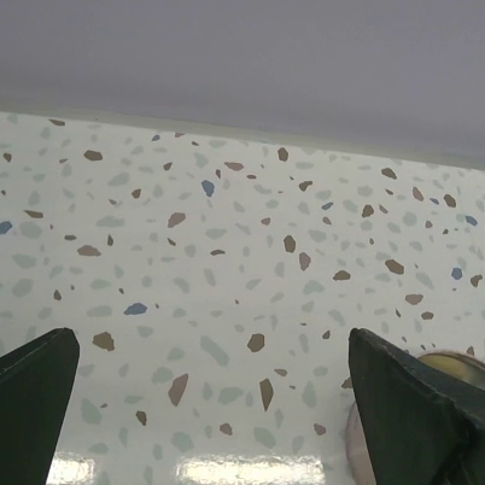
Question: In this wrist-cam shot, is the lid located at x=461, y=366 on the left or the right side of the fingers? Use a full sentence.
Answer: The side of the gripper that the lid located at x=461, y=366 is on is the right.

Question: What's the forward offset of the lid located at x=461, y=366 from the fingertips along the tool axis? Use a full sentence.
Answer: The approach-axis offset between the TCP and the lid located at x=461, y=366 is 11.4 centimetres.

